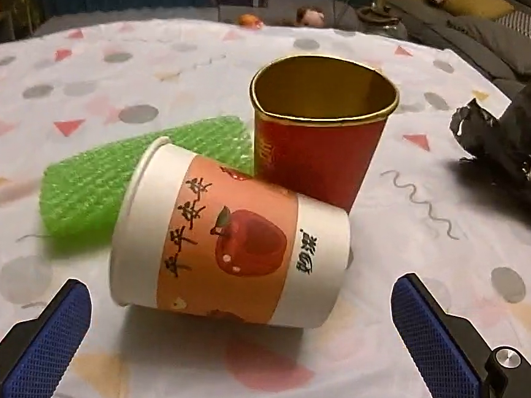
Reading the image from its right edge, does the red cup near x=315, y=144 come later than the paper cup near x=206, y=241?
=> no
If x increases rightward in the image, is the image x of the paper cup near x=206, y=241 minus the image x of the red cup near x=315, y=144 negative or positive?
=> negative
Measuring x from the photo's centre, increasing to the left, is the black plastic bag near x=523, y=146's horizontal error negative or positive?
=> negative
